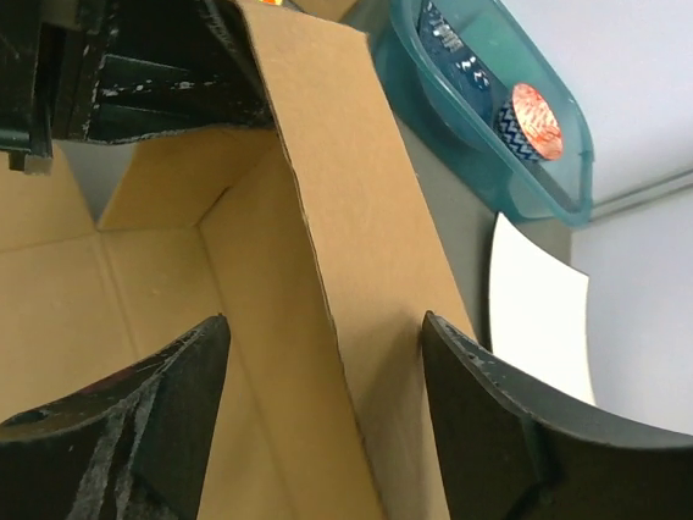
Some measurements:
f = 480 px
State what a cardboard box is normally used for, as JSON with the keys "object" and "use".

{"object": "cardboard box", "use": "packing, storing or shipping items"}

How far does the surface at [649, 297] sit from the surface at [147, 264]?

That's roughly 66.3 centimeters.

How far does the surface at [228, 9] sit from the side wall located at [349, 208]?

roughly 7.2 centimeters

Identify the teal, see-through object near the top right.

It is a plastic bin with a few items inside it.

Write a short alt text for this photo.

Black gripper fingers reach toward the flap of an open cardboard box, with a teal plastic bin in the background.

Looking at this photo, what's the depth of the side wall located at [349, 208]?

The camera is 14.3 centimeters from the side wall located at [349, 208].

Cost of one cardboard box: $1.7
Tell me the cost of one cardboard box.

One cardboard box costs $1.7.

